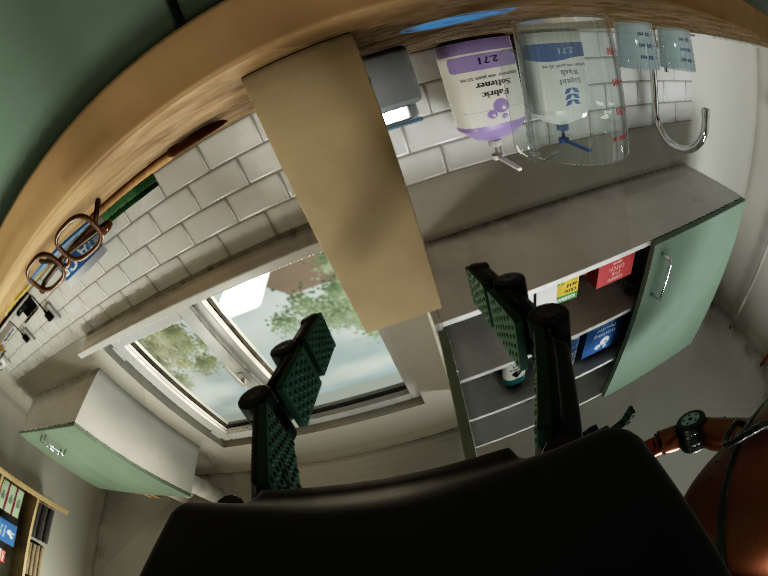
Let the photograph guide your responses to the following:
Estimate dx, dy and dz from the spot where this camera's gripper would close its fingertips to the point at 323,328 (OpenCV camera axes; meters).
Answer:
(-0.043, 0.006, 0.014)

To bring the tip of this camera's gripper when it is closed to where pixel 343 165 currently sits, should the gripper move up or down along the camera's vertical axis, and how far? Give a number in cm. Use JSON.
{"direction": "up", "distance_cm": 8.3}

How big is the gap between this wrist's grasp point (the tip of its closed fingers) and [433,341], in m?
0.952

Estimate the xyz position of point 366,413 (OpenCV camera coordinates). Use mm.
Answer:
(-82, 586, 1392)

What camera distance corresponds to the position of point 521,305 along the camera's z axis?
11.6cm

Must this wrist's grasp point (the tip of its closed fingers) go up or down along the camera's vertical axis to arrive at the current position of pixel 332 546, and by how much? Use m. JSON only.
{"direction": "down", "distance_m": 0.019}

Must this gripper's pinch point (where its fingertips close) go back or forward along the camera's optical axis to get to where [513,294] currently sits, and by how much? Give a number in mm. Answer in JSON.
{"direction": "back", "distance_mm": 42}

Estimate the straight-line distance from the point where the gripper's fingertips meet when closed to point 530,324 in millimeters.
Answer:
81

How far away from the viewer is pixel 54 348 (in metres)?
0.873

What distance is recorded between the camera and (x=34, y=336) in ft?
2.668

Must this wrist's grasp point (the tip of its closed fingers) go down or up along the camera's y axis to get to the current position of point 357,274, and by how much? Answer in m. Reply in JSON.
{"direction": "up", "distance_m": 0.026}

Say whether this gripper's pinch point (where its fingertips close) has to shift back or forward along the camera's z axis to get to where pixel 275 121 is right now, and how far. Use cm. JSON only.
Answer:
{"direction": "back", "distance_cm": 3.0}

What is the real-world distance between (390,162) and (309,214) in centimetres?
5.4

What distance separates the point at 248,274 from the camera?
716 mm

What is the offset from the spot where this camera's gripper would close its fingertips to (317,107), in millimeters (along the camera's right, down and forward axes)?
(-41, -108, -31)

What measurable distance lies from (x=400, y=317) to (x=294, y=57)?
7.16 inches

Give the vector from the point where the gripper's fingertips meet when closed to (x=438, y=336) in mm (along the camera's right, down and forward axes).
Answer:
(104, 82, 466)

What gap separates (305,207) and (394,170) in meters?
0.054

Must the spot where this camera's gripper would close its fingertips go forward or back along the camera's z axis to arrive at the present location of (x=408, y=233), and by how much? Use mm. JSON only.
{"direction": "forward", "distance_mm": 20}

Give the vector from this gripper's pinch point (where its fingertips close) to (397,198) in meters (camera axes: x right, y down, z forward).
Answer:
(0.000, -0.069, 0.006)
